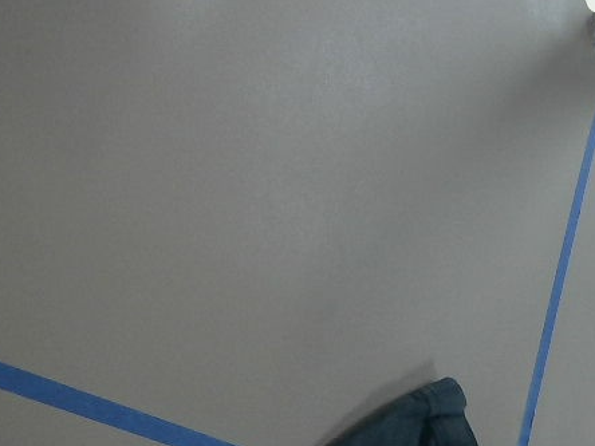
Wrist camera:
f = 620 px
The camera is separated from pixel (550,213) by 446 mm.
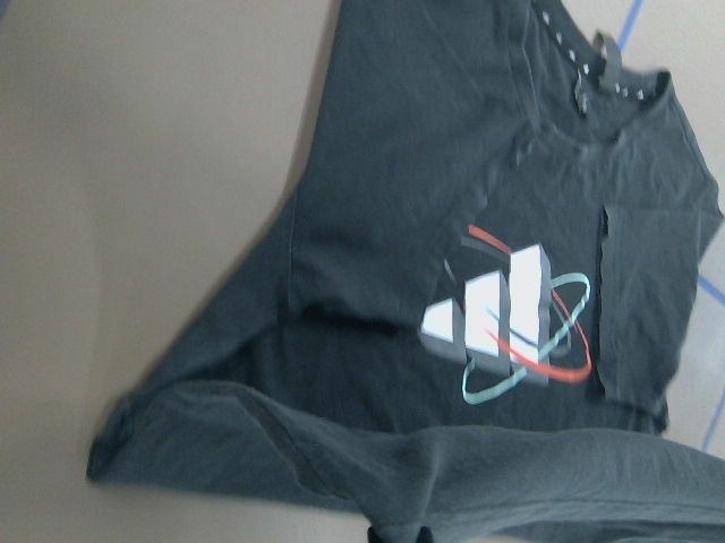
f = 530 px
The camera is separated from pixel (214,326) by 333 mm.
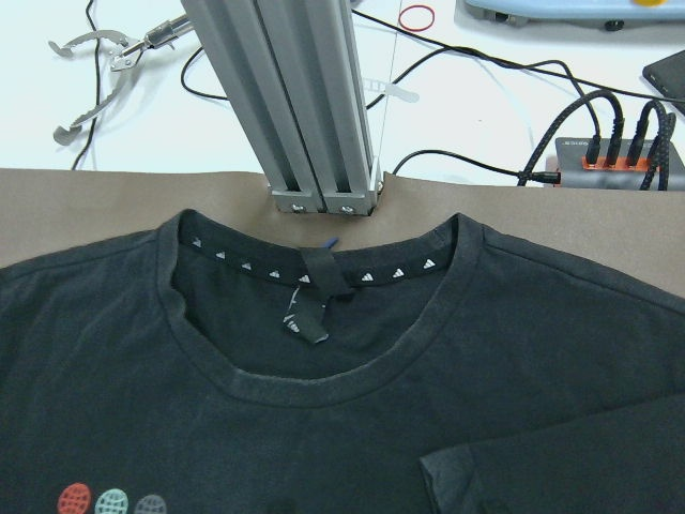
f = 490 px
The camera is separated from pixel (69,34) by 642 mm.
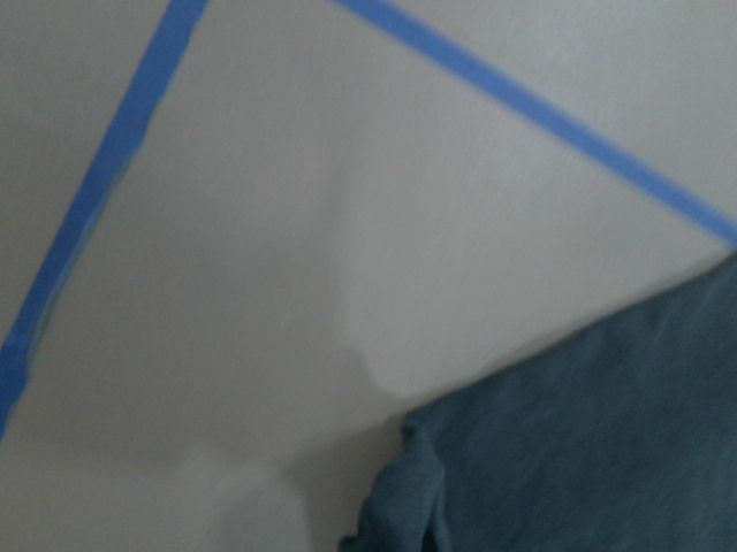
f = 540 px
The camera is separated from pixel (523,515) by 194 mm.
